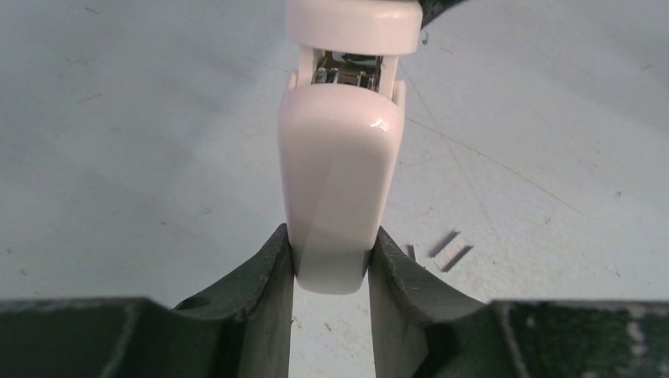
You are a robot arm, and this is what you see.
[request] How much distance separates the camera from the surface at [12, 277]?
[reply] 205 mm.
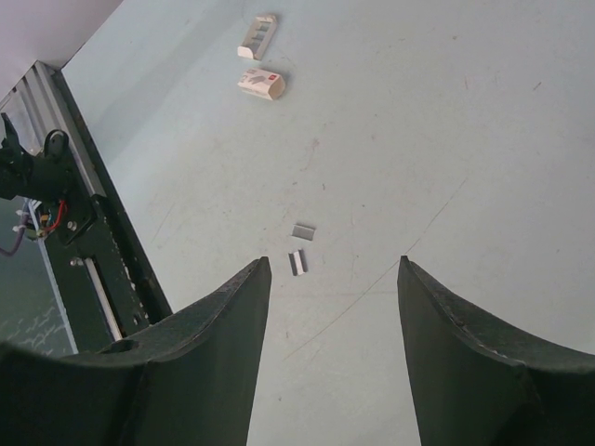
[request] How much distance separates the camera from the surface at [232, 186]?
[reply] 508 mm.
